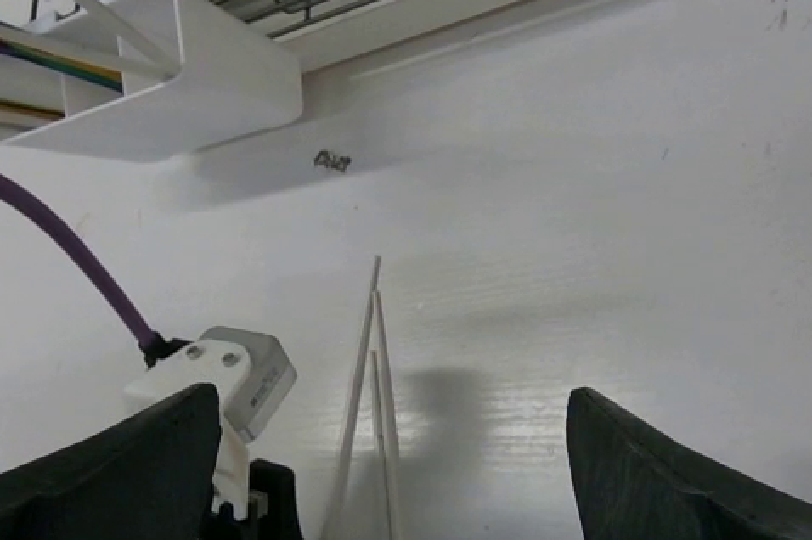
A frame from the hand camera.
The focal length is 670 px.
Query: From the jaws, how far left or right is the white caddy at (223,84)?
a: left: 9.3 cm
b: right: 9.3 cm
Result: a
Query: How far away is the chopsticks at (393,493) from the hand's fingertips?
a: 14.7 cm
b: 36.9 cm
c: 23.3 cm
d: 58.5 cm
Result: c
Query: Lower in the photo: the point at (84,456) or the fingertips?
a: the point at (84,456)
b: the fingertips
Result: a
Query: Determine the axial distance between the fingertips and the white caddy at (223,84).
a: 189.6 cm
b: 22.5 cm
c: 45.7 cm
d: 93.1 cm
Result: b
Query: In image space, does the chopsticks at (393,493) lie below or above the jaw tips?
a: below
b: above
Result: a
